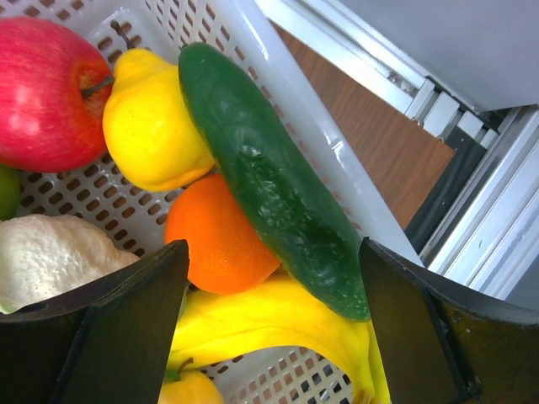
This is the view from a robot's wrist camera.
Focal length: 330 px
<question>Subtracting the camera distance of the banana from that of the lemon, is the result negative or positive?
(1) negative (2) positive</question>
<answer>(1)</answer>
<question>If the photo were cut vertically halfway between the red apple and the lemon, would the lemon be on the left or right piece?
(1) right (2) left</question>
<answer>(1)</answer>
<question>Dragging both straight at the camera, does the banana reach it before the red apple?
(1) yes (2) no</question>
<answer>(2)</answer>
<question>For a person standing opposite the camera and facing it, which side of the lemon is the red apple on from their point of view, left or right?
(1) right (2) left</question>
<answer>(1)</answer>
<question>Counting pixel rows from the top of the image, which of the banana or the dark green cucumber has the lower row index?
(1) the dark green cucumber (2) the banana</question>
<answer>(1)</answer>
